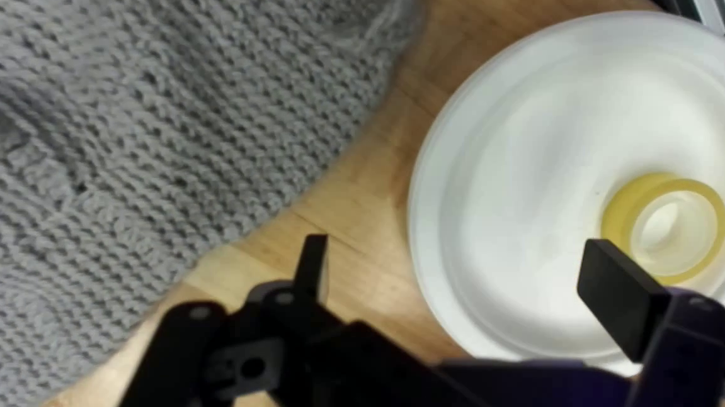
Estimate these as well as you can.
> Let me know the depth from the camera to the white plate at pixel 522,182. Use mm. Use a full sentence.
The camera is separated from the white plate at pixel 522,182 by 188 mm.
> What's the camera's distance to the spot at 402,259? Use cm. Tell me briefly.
The spot at 402,259 is at a depth of 21.0 cm.
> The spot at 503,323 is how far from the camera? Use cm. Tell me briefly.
The depth of the spot at 503,323 is 19.8 cm.
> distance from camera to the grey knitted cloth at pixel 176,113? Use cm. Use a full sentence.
Measured from the camera, the grey knitted cloth at pixel 176,113 is 16.7 cm away.
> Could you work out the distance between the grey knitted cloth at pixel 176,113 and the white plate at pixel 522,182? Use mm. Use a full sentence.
The grey knitted cloth at pixel 176,113 and the white plate at pixel 522,182 sit about 136 mm from each other.
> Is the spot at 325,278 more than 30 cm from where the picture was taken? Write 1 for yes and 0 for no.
0
